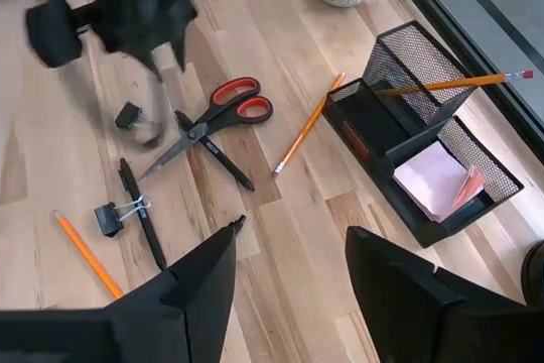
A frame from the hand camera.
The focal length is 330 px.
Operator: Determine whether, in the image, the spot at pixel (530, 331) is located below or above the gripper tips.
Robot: below
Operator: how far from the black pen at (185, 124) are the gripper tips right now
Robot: 0.321 metres
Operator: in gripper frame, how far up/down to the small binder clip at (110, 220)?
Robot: 0.100 metres down
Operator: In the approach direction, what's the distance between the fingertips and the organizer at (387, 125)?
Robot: 0.289 metres
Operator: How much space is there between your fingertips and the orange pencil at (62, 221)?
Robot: 0.328 metres
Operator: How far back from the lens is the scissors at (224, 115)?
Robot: 0.398 metres
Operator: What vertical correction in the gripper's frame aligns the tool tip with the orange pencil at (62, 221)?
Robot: 0.104 metres down
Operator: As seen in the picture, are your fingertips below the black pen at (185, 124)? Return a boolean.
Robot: true
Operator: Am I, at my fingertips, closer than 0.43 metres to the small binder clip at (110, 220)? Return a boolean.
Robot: true
